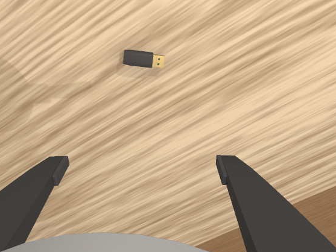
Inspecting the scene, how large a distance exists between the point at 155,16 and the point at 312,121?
22.1cm

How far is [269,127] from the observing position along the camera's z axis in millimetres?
325

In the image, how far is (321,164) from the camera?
35.6 cm

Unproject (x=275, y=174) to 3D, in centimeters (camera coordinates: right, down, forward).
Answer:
(14.3, 6.4, 36.1)

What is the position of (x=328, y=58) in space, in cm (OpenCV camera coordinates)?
(17.0, -7.2, 28.6)

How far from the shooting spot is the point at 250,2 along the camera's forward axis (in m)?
0.255

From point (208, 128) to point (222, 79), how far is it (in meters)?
0.063

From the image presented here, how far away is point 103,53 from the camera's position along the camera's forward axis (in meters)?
0.271

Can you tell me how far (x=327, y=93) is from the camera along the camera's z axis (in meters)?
0.306

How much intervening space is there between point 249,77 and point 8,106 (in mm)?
269

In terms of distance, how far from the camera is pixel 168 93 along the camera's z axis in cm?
29.7

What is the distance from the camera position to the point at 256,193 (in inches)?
3.88

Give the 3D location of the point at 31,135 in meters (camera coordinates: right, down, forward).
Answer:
(-0.164, 0.011, 0.315)

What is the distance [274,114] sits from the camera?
1.038ft

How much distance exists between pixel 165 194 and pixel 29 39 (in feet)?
0.824

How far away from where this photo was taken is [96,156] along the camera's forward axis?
0.334 m
